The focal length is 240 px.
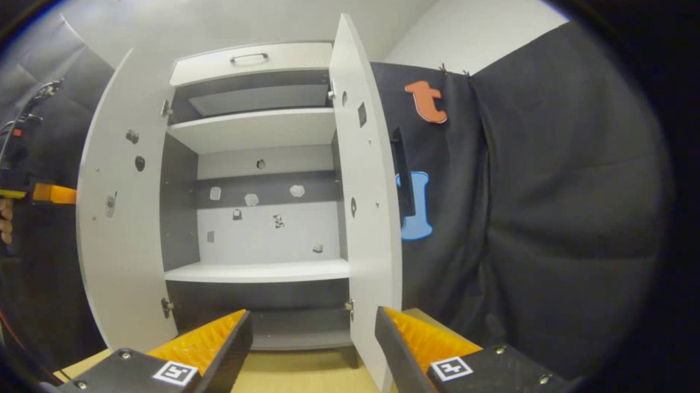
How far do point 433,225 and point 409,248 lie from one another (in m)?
0.158

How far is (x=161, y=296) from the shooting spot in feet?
1.278

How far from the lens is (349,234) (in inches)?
20.52

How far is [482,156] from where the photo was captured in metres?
1.039

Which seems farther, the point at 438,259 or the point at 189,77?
the point at 438,259

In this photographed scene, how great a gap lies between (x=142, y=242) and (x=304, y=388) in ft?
1.873

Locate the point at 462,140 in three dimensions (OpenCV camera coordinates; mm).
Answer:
(556, -313, 1034)

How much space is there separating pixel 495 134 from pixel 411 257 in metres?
0.804

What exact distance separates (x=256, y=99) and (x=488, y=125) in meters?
1.085

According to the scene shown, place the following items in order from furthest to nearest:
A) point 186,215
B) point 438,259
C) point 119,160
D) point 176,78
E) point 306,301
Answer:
point 438,259, point 306,301, point 186,215, point 176,78, point 119,160

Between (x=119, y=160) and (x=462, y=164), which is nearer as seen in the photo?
(x=119, y=160)

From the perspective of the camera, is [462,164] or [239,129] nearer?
[239,129]

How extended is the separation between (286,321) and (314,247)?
0.316 m

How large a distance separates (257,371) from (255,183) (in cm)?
71.8

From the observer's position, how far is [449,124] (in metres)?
1.055

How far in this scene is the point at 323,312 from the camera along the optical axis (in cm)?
76.5

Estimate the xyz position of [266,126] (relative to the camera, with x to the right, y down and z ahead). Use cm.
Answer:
(-22.9, -23.1, 61.4)

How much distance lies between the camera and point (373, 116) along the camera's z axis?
322 millimetres

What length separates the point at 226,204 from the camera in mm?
766

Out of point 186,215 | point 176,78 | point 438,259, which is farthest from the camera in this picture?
point 438,259

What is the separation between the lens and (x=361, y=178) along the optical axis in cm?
41.3

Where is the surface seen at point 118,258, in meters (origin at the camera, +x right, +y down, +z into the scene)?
(-0.434, 0.126, 0.269)

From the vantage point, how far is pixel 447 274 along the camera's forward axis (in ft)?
3.281
